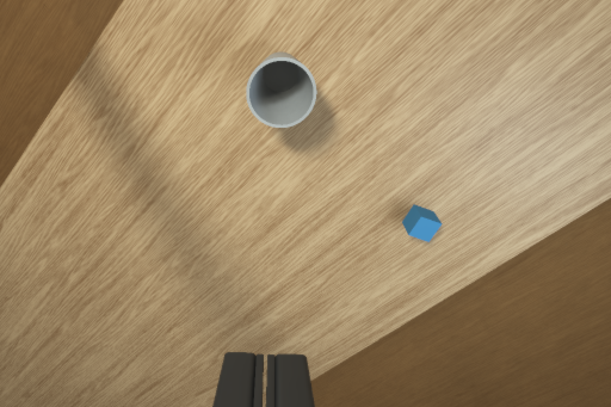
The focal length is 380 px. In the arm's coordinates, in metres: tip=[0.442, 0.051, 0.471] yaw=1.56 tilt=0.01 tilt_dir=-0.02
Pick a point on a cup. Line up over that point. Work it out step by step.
Cup: pixel (281, 91)
Spot straight below the gripper: (274, 75)
Offset right in the image: about 0.008 m
Offset up in the image: about -0.019 m
Image right, in the arm's axes = (cos(yaw), sin(yaw)) = (cos(1.56), sin(1.56)) = (0.011, 1.000)
Image up, in the arm's axes = (-sin(yaw), cos(yaw)) = (-1.000, 0.011)
Move = offset right * image right + offset up * image up = 0.008 * (0.011, 1.000) + (-0.019) * (-1.000, 0.011) = (0.019, 0.008) m
Goal = tip + move = (0.442, 0.051) + (0.019, 0.008) = (0.461, 0.059) m
Length of the move = sqrt(0.019^2 + 0.008^2) = 0.021 m
Lined up before the move (within 0.02 m)? 0.021 >= 0.02, so no
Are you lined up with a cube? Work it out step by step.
Cube: pixel (421, 223)
Spot straight below the gripper: (274, 75)
Offset right in the image: about 0.198 m
Offset up in the image: about -0.178 m
Image right, in the arm's axes = (cos(yaw), sin(yaw)) = (cos(1.56), sin(1.56)) = (0.011, 1.000)
Image up, in the arm's axes = (-sin(yaw), cos(yaw)) = (-1.000, 0.011)
Move = offset right * image right + offset up * image up = 0.198 * (0.011, 1.000) + (-0.178) * (-1.000, 0.011) = (0.180, 0.196) m
Goal = tip + move = (0.442, 0.051) + (0.180, 0.196) = (0.622, 0.247) m
Length of the move = sqrt(0.180^2 + 0.196^2) = 0.266 m
Lined up (within 0.02 m)? 0.266 >= 0.02, so no
